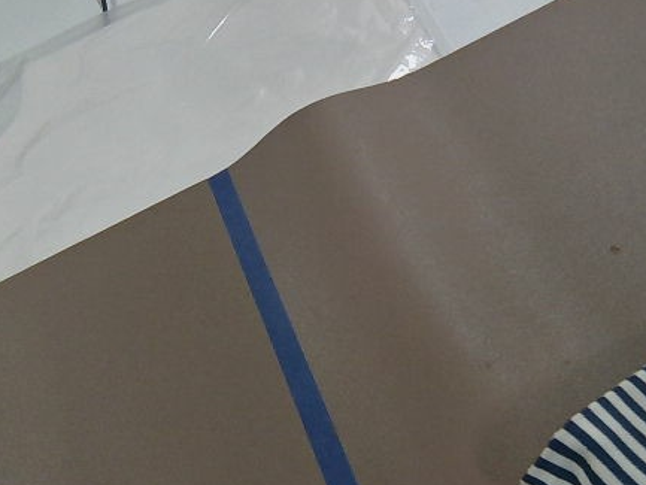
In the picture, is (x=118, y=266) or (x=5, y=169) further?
(x=5, y=169)

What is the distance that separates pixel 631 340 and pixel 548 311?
0.029 metres

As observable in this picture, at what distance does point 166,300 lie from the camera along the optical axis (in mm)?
286

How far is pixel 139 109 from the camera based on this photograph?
19.50 inches

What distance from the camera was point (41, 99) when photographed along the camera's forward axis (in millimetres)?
529

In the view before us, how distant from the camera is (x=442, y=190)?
0.274 metres

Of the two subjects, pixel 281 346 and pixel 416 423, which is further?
pixel 281 346

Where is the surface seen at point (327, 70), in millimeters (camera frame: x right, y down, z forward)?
(3, -114, 467)

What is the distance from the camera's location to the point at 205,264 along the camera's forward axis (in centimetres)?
28.9

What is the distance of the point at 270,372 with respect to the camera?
257mm

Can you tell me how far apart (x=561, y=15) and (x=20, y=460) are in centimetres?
28.7

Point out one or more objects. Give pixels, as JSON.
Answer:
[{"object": "clear plastic bag", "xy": [169, 102]}]

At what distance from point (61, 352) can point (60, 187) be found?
21.9 cm

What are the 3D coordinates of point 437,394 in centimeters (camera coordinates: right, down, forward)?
(3.9, 5.2, 23.5)

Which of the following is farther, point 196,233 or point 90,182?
point 90,182

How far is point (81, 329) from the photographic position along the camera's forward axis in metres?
0.291

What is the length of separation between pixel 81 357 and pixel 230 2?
33.2 centimetres

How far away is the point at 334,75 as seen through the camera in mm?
463
